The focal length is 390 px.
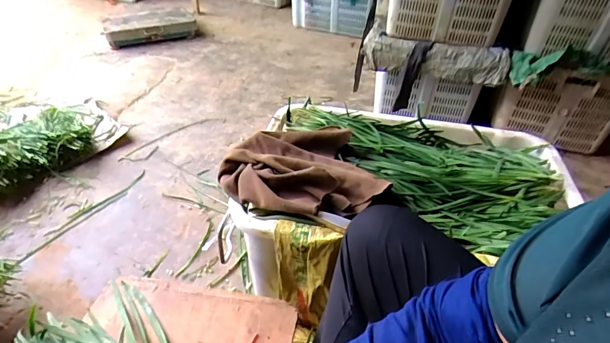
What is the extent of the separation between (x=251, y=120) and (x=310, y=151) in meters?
0.855

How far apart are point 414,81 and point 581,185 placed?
73.4 cm

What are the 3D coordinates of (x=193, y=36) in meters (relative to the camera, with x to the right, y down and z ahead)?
(-0.675, -0.819, 2.346)

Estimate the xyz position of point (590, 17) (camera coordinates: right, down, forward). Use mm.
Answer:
(986, -534, 1335)

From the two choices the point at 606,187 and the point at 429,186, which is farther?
the point at 606,187

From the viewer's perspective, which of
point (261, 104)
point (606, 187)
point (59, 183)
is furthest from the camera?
point (261, 104)

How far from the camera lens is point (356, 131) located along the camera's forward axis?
95.8cm

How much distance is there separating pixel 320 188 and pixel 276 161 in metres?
0.097

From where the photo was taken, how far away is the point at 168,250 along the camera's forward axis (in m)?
1.096

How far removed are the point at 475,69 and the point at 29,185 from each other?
5.206ft

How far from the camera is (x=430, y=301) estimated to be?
0.377 meters

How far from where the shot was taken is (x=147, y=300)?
0.670 m

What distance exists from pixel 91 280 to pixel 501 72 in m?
1.503

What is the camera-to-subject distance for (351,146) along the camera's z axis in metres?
0.891

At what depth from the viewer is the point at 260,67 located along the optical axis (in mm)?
2147

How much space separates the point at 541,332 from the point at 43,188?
1.439 m

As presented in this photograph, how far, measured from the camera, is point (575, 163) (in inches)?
62.00

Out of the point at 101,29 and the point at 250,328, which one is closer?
the point at 250,328

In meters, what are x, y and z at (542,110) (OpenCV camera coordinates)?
(0.934, -0.240, 1.523)

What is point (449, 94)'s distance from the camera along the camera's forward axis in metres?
1.594

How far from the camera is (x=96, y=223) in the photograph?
3.861 ft

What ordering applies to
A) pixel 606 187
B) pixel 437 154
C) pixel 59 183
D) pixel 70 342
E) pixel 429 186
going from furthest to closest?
1. pixel 606 187
2. pixel 59 183
3. pixel 437 154
4. pixel 429 186
5. pixel 70 342

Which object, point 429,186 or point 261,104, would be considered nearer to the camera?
point 429,186
